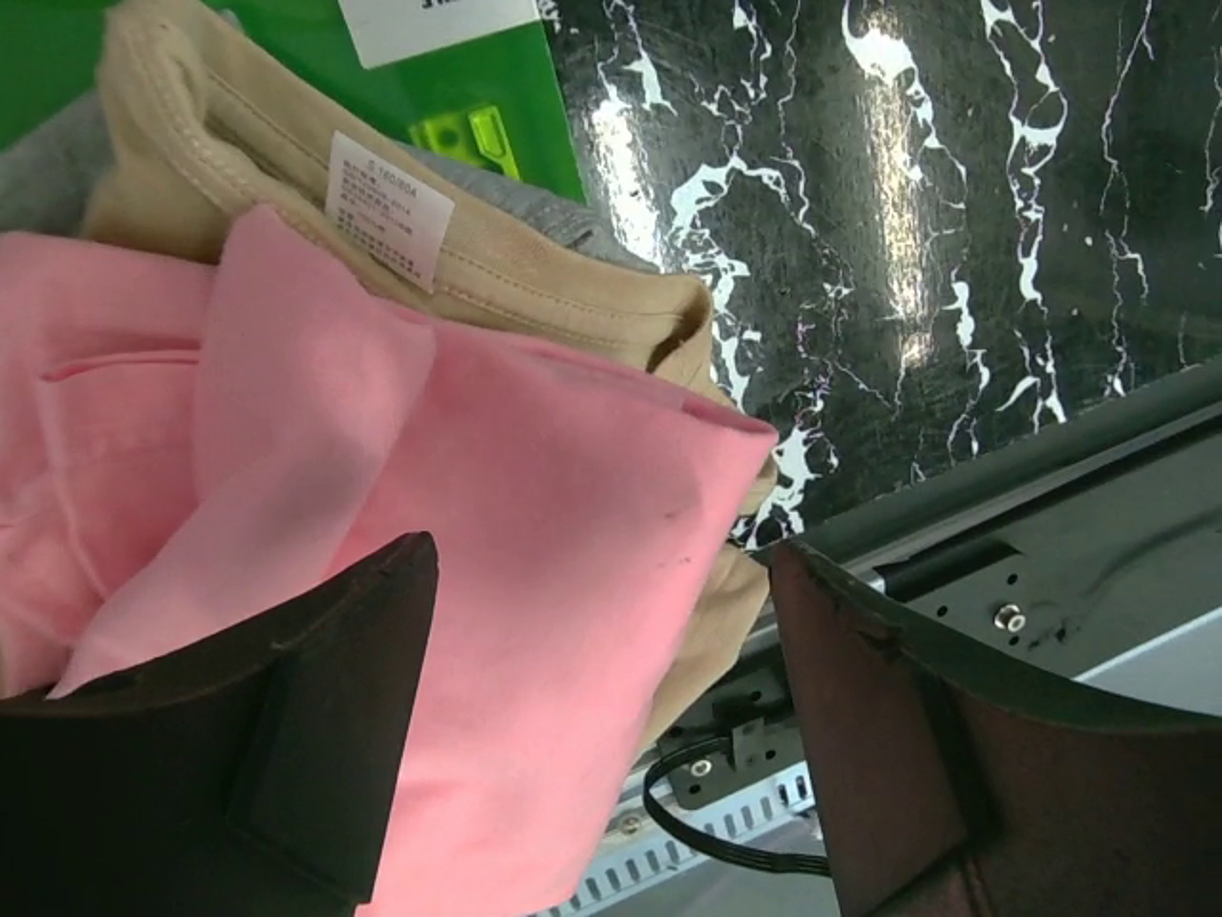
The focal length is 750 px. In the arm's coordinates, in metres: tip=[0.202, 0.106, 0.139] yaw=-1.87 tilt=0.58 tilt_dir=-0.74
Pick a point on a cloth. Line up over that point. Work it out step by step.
Cloth: pixel (205, 467)
Where the gripper would land: (571, 504)
Offset right in the image ≈ -0.081 m
Offset up in the image ≈ 0.009 m
Image right, in the arm's axes = (cos(yaw), sin(yaw)) = (cos(-1.87), sin(-1.87)) = (-0.295, -0.956)
Image up, in the arm's axes = (-sin(yaw), cos(yaw)) = (0.956, -0.295)
Move = offset right × image right + offset up × image up = -0.081 × (-0.295, -0.956) + 0.009 × (0.956, -0.295) = (0.032, 0.075) m
New position = tip + move = (0.202, 0.106) + (0.032, 0.075) = (0.234, 0.181) m
Distance to move = √(0.032² + 0.075²) = 0.082 m
Already lined up (within 0.02 m)? 0.082 ≥ 0.02, so no
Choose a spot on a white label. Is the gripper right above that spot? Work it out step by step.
White label: pixel (392, 214)
Where the gripper would land: (571, 504)
Offset right in the image ≈ -0.035 m
Offset up in the image ≈ 0.063 m
Image right, in the arm's axes = (cos(yaw), sin(yaw)) = (cos(-1.87), sin(-1.87)) = (-0.295, -0.956)
Image up, in the arm's axes = (-sin(yaw), cos(yaw)) = (0.956, -0.295)
Move = offset right × image right + offset up × image up = -0.035 × (-0.295, -0.956) + 0.063 × (0.956, -0.295) = (0.071, 0.015) m
New position = tip + move = (0.202, 0.106) + (0.071, 0.015) = (0.273, 0.121) m
Distance to move = √(0.071² + 0.015²) = 0.073 m
Lined up (within 0.02 m)? 0.073 ≥ 0.02, so no
